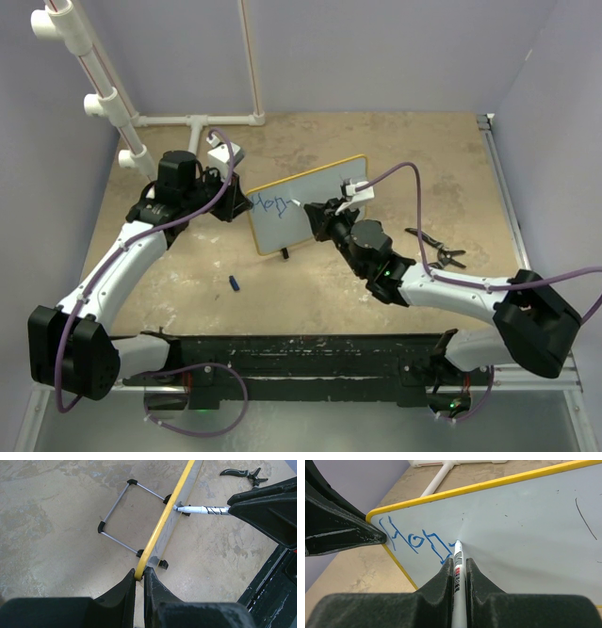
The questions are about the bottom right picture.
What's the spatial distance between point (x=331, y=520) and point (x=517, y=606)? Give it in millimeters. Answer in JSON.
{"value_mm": 216}

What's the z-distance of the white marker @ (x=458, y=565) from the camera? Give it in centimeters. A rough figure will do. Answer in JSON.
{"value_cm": 13}

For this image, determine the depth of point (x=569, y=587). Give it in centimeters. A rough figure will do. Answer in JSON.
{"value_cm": 21}

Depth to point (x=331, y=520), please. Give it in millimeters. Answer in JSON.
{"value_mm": 193}

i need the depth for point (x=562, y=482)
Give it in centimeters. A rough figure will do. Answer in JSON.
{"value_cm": 14}

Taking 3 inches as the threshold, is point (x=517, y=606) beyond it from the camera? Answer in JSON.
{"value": false}

